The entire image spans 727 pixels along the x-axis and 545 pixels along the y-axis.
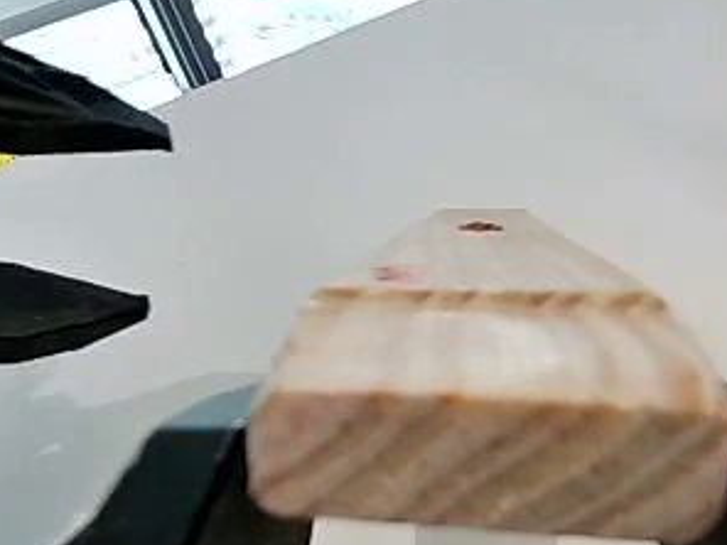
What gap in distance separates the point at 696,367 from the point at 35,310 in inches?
6.31

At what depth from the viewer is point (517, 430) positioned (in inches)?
2.49

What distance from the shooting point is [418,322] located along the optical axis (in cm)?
7.5

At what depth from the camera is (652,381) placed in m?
0.064

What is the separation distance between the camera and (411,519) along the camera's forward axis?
0.219 ft

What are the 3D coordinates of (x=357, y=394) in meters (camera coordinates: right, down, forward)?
(-0.001, 0.011, 0.066)

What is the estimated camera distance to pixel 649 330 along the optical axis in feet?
0.234

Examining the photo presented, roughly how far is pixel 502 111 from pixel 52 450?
25.0 cm

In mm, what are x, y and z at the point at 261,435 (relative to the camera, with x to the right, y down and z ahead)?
(-9, 15, 69)

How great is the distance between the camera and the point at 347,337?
0.242 feet

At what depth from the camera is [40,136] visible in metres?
0.165

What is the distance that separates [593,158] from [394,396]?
28.4 centimetres

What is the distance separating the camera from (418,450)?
6.5cm

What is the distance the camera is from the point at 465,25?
0.474 m

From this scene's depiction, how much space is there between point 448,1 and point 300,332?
0.481 meters

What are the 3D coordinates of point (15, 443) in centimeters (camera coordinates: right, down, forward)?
(-12.2, 6.2, 28.4)
